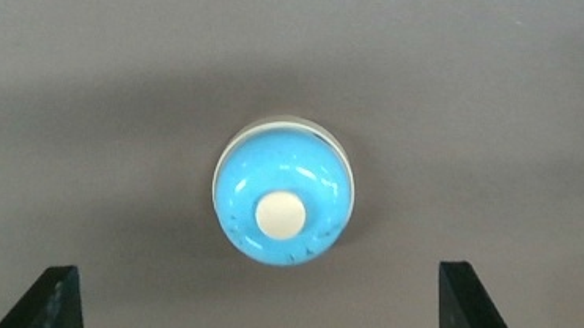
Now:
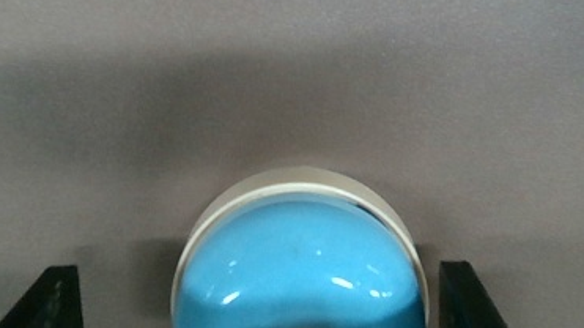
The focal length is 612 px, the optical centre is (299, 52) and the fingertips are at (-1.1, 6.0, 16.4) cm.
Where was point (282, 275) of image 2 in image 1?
[272, 167]
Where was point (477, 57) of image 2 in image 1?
[385, 55]
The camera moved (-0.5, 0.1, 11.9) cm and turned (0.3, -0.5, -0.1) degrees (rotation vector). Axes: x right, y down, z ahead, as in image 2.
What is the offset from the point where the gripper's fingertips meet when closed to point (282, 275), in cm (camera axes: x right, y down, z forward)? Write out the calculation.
Same point in image 1: (272, 167)
Lens distortion: small
With the camera's turn undone = (272, 167) rotated by (-0.3, 0.5, 0.1) degrees = (277, 170)
Disparity in y = 170 - 275 = -105 px
Pixels from centre = 170 - 52 = 118 px
Depth = (focal length * move down - pixels from centre * move ahead) / disparity = (612 * 0.1 - 118 * 11.9) / (-105) = (61.2 - 1404.2) / (-105) = -1343 / (-105) = 12.8 cm
Right of the camera = (x - centre x) * depth / focal length = (282 - 299) * 12.8 / 612 = -0.4 cm
Down from the camera = (y - centre y) * depth / focal length = (275 - 52) * 12.8 / 612 = 4.7 cm
Offset = (right, down, depth) - fingertips = (-0.4, 4.7, 12.8) - (-1.1, 6.0, 16.4) = (0.7, -1.3, -3.6) cm
If I closed now, would that point be between the fingertips? maybe
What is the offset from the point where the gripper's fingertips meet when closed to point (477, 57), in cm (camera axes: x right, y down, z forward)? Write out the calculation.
Same point in image 1: (385, 55)
Lens distortion: small
With the camera's turn undone = (385, 55) rotated by (-0.3, 0.5, 0.1) degrees = (390, 58)
Disparity in x = 390 - 477 = -87 px
Pixels from centre = 390 - 299 = 91 px
Depth = (focal length * move right - pixels from centre * move ahead) / disparity = (612 * (-0.5) - 91 * 11.9) / (-87) = (-306 - 1082.9) / (-87) = -1388.9 / (-87) = 16.0 cm
Right of the camera = (x - centre x) * depth / focal length = (477 - 299) * 16.0 / 612 = 4.7 cm
Down from the camera = (y - centre y) * depth / focal length = (57 - 52) * 16.0 / 612 = 0.1 cm
Offset = (right, down, depth) - fingertips = (4.7, 0.1, 16.0) - (-1.1, 6.0, 16.4) = (5.8, -5.9, -0.4) cm
If I closed now, would that point be between the fingertips? no
